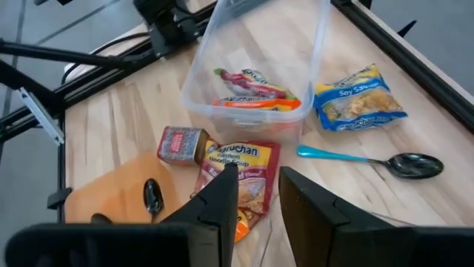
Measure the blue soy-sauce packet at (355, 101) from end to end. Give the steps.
Physical span ≈ 12.1 cm
Endpoints: (318, 116), (389, 89)
Span in pixels = sqrt((389 - 318)^2 + (116 - 89)^2) = 76 px
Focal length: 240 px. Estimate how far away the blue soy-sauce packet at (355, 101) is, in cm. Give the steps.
Distance = focal length * physical span / span in pixels = 240 * 12.1 / 76 = 38.2 cm
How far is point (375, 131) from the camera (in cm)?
40.3
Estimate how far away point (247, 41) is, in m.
0.575
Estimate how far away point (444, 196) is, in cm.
34.0
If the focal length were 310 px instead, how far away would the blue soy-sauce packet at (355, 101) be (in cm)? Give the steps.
Distance = focal length * physical span / span in pixels = 310 * 12.1 / 76 = 49.4 cm
